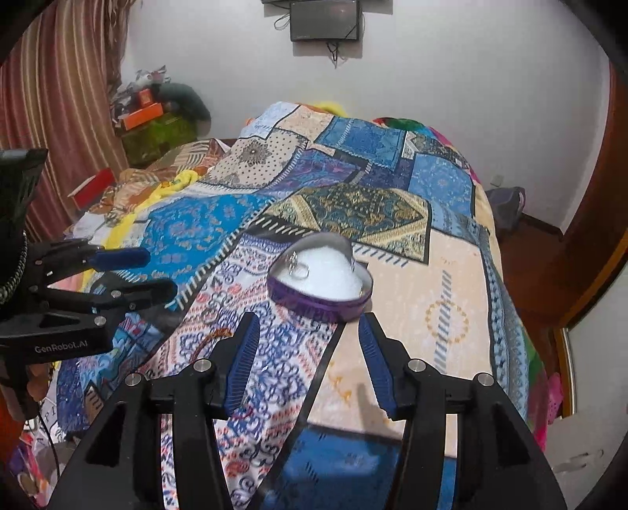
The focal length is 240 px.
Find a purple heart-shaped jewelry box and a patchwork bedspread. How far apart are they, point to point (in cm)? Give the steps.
Purple heart-shaped jewelry box: pixel (325, 310), depth: about 21.6 cm
Patchwork bedspread: pixel (308, 439), depth: about 13.7 cm
Gap in the image plane: about 8.3 cm
Depth gap = 21.6 - 13.7 = 7.9 cm
Distance = sqrt(gap in the image plane^2 + depth gap^2) = sqrt(8.3^2 + 7.9^2) = 11.5 cm
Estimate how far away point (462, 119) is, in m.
1.06
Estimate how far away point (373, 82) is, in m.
1.10
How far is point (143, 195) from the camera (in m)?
0.75
